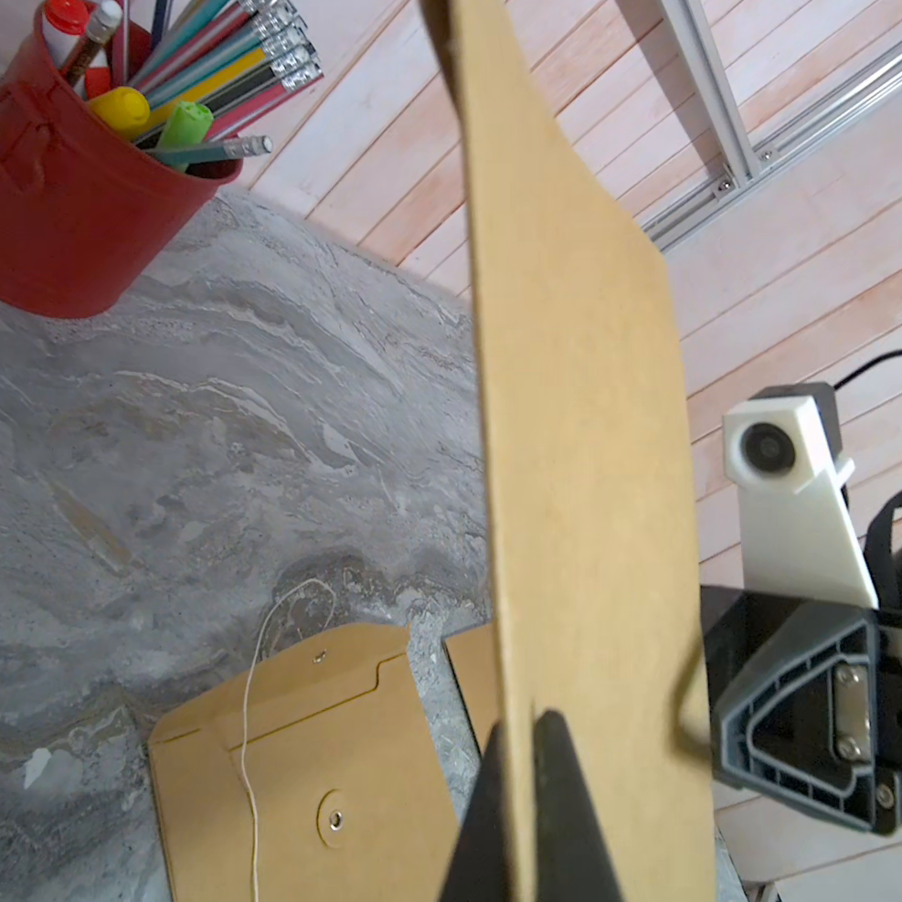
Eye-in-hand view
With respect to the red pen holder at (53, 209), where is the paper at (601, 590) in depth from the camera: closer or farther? closer
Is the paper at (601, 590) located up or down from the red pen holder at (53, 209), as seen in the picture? down
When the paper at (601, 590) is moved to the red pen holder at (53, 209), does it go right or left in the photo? left
